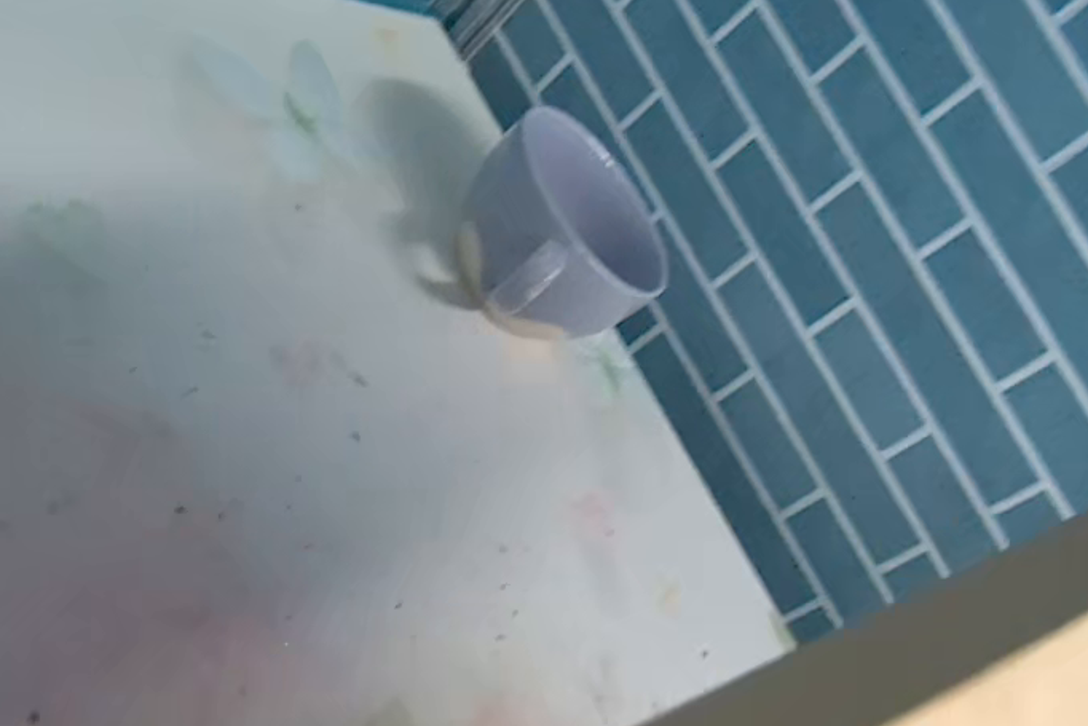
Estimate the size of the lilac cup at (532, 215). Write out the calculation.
True size ≈ 11.2 cm
Edges: (487, 151), (613, 328)
Size in pixels = √((613 - 487)² + (328 - 151)²) = 217 px
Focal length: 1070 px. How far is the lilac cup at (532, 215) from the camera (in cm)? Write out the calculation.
Distance = focal length · true size / size in pixels = 1070 · 11.2 / 217 = 55.2 cm
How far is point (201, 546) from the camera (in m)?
0.388
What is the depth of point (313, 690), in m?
0.396
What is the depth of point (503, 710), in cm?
46.6
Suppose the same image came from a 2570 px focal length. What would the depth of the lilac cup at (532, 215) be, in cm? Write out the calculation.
Distance = focal length · true size / size in pixels = 2570 · 11.2 / 217 = 132.6 cm
